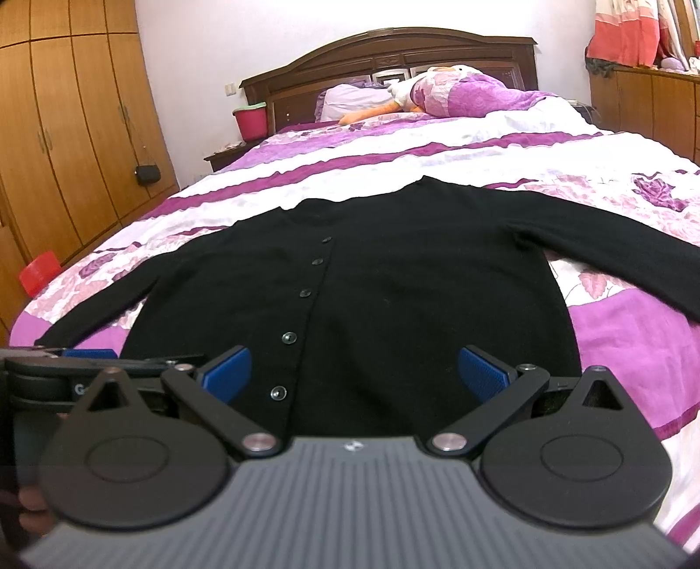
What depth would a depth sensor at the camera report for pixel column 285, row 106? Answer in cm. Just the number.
205

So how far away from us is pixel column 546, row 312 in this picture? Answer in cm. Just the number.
22

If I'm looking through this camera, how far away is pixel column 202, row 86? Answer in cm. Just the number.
212

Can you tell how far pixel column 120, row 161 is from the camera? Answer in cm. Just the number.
188

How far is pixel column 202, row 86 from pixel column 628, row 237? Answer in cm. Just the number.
283

